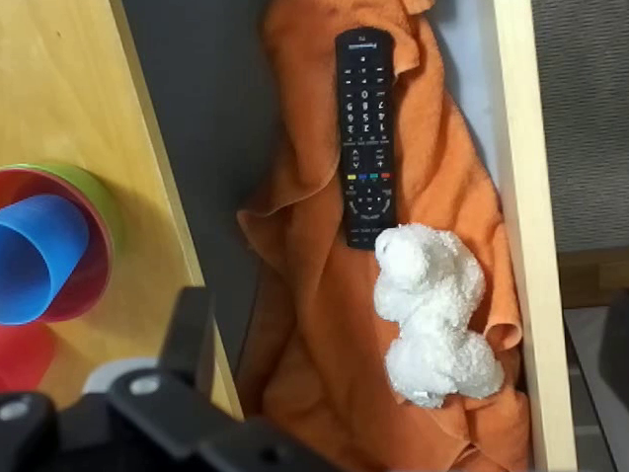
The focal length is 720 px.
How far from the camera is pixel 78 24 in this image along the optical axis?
1.615ft

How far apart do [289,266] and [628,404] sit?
60.2 centimetres

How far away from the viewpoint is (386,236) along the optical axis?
0.68m

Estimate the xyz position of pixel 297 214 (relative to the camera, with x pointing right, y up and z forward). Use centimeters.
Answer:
(-1.7, 2.1, 71.1)

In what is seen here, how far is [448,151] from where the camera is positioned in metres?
0.70

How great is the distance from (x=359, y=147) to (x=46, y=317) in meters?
0.32

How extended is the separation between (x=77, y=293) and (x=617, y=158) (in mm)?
994

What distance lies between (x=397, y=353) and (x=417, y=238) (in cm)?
11.6

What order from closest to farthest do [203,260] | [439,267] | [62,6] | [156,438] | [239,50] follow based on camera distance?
1. [156,438]
2. [62,6]
3. [439,267]
4. [239,50]
5. [203,260]

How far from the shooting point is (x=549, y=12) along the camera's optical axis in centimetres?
115.6

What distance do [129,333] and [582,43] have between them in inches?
35.53

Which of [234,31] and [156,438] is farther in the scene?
[234,31]

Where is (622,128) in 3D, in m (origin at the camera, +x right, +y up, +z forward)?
(0.497, 0.174, 1.210)

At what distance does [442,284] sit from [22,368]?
0.37m

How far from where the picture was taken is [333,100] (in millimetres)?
678

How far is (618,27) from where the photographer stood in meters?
1.15

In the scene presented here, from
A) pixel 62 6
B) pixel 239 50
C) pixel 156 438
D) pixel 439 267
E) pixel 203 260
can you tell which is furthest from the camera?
pixel 203 260

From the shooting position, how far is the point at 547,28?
3.824 feet

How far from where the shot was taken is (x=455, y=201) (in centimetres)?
71.6

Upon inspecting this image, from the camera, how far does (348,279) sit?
0.74m

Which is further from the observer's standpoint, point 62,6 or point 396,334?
point 396,334

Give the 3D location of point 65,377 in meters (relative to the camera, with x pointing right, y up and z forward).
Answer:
(-0.213, -0.121, 0.605)
